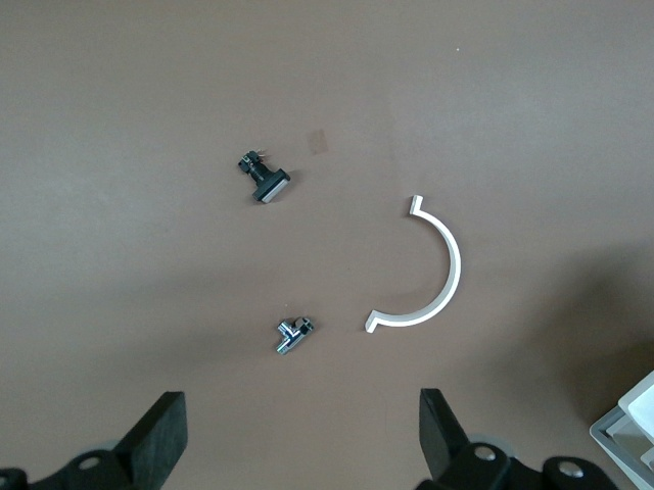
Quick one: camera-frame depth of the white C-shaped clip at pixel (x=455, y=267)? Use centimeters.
53.2
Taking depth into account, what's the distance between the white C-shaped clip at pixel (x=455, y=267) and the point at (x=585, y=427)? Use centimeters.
31.9
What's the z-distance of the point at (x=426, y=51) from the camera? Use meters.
0.509
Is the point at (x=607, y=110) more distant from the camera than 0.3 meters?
yes
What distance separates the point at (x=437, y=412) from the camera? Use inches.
5.0
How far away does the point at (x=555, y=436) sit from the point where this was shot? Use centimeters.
58.0
